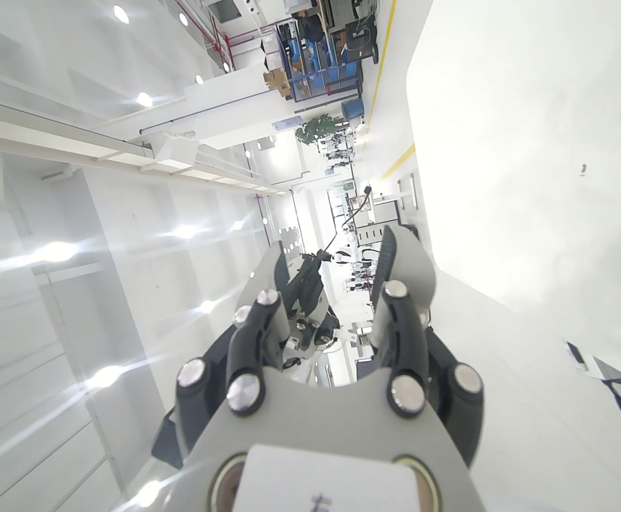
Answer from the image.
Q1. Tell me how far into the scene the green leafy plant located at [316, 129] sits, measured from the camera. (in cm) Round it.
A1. 539 centimeters

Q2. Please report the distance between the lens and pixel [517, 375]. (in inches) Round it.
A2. 58 inches

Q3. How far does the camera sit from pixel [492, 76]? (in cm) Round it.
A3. 31 centimeters

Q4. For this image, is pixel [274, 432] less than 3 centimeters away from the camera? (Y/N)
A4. N

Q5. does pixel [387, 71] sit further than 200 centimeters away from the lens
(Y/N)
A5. Y

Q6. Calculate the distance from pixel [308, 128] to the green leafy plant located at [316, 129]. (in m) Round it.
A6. 0.20 meters

